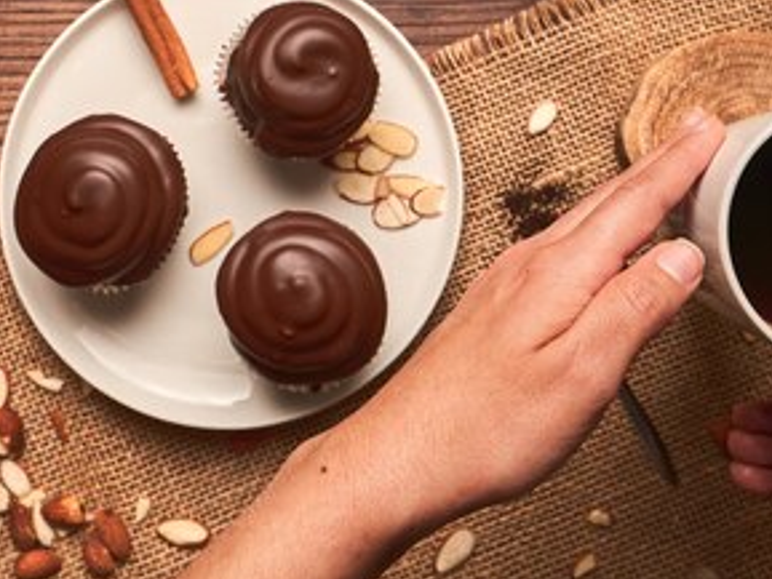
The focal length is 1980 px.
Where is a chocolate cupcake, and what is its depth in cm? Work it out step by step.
Position in the image: (100, 204)
Opposite edges: (49, 276), (153, 132)
Size in pixels = √((153 - 49)² + (276 - 132)²) = 178 px
Actual size ≈ 6.8 cm
Depth = focal length · actual size / size in pixels = 1980 · 6.8 / 178 = 75.6 cm
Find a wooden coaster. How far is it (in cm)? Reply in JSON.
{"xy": [727, 84], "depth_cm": 79.1}
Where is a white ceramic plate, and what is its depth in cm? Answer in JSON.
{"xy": [231, 185], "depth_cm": 79.9}
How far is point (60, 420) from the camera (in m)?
0.803
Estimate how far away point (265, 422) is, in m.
0.774
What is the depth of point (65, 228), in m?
0.755
